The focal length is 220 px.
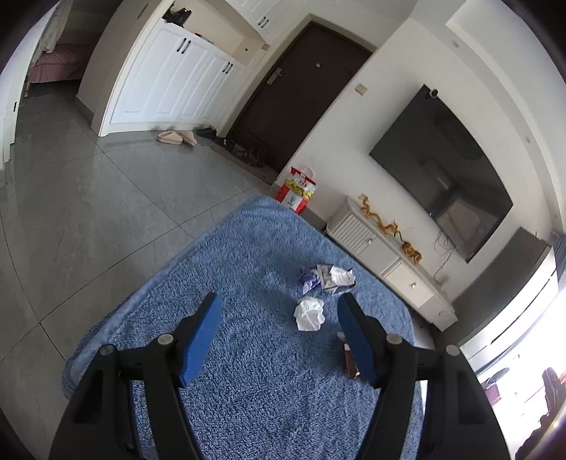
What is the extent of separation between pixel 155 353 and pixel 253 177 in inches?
80.72

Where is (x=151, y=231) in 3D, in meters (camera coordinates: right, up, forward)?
(-0.589, 0.032, 0.881)

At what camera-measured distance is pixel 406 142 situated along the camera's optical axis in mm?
1461

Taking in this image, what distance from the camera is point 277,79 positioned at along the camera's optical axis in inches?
83.51

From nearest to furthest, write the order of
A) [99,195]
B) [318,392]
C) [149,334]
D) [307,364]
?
[149,334], [318,392], [307,364], [99,195]

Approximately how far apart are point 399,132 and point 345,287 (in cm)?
162.7

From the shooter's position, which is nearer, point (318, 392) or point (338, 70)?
point (318, 392)

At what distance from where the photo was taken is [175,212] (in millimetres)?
1066

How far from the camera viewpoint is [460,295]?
6.022ft

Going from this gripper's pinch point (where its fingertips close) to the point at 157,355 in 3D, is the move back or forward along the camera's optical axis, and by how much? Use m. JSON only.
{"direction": "back", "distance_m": 0.069}

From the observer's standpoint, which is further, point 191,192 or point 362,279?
point 191,192

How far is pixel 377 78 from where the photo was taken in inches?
53.91

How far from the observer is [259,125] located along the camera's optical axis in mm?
2410

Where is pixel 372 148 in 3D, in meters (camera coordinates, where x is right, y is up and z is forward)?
(0.791, 0.766, 1.625)

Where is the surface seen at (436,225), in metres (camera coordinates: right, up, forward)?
(1.504, 0.117, 1.685)

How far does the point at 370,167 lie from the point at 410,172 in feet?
1.17

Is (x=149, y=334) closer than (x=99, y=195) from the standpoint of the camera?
Yes

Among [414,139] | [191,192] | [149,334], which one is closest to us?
[149,334]

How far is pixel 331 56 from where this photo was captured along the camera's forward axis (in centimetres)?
183.7

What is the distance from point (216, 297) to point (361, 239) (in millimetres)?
1710

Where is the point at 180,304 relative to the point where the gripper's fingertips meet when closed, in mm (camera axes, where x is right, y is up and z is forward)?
(-119, -45, 103)

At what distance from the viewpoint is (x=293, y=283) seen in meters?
0.40

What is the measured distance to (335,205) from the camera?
190.8 cm

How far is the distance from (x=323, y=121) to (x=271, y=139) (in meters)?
0.91

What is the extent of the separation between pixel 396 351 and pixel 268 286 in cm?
29.6

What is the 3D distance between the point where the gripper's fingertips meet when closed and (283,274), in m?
0.27

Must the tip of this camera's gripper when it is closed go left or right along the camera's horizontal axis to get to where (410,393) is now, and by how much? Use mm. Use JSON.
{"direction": "right", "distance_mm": 41}
